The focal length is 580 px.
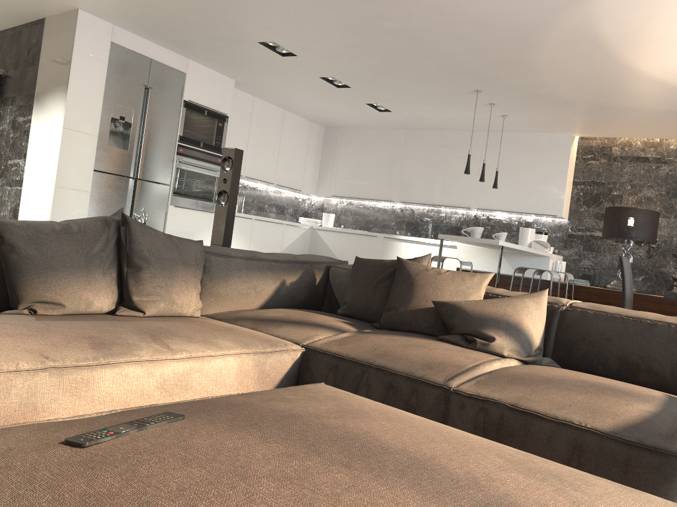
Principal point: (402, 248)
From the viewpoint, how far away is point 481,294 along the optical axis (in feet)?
8.67

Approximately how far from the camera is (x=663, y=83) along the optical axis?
4938 millimetres

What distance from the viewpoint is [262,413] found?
1156 mm

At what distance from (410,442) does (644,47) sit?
405 centimetres

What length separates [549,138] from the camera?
722 centimetres

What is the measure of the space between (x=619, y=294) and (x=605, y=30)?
10.7ft

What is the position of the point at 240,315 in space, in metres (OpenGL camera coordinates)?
(-0.73, -0.31, -2.63)

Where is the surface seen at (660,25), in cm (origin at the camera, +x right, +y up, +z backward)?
(171, 147, -385)

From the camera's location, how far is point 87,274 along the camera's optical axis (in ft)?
6.72

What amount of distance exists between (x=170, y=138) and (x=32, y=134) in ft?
3.96

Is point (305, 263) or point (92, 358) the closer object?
point (92, 358)

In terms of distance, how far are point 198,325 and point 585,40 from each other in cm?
348

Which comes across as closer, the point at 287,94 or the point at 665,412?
the point at 665,412

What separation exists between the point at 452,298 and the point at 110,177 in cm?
418

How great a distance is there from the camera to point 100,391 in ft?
5.22

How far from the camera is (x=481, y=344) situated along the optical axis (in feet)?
7.35

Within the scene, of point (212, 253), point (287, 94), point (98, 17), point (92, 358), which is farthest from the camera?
point (287, 94)

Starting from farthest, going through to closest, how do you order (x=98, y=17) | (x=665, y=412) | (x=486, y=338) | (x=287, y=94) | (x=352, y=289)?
(x=287, y=94) > (x=98, y=17) > (x=352, y=289) > (x=486, y=338) > (x=665, y=412)

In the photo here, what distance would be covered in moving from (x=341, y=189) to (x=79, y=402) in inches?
280

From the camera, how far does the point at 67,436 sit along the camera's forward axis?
0.96 m

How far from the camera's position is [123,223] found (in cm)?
219

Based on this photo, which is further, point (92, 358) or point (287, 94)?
point (287, 94)

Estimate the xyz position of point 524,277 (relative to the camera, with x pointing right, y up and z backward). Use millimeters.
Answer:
(1443, -353, -6872)
